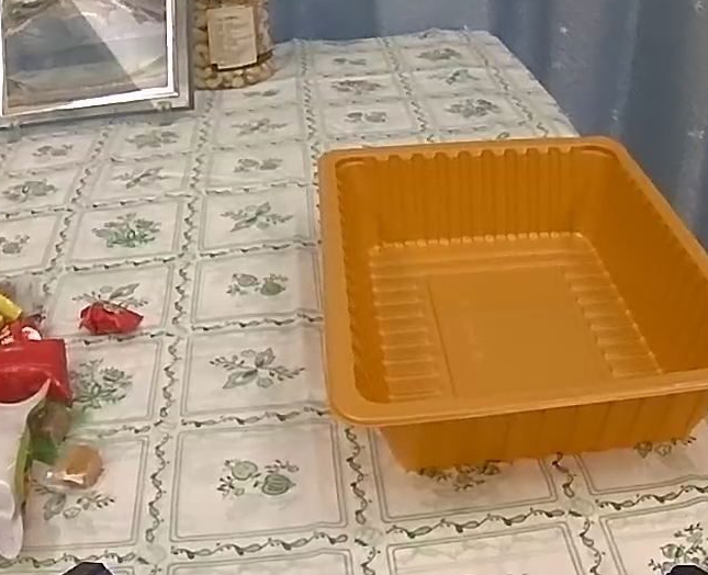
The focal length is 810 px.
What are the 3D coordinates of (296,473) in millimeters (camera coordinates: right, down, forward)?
(-29, 92, 399)

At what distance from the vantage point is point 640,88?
112.1cm

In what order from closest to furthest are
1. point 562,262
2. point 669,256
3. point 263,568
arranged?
point 263,568, point 669,256, point 562,262

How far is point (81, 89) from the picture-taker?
30.50 inches

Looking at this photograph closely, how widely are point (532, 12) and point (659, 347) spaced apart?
75.4cm

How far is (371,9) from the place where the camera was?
102.2cm

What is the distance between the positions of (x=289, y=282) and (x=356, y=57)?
18.07 inches

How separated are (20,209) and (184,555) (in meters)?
0.401

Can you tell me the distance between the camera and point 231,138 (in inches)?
28.77

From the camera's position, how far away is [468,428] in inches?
14.44

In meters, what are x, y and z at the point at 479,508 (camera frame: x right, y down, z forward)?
(0.059, 0.103, 0.374)

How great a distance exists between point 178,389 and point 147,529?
10.2 centimetres

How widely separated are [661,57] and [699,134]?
12.1 centimetres

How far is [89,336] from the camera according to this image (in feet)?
1.657

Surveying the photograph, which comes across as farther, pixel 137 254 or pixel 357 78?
pixel 357 78

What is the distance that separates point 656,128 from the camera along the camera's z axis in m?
1.127

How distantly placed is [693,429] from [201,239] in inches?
14.30

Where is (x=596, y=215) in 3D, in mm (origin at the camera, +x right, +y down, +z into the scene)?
(170, -53, 562)

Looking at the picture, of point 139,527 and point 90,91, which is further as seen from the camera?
point 90,91

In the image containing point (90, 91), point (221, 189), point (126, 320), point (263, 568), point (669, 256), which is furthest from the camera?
point (90, 91)

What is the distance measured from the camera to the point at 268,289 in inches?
21.12

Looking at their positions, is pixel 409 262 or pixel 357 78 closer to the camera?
pixel 409 262

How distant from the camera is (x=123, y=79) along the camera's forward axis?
77.4 centimetres
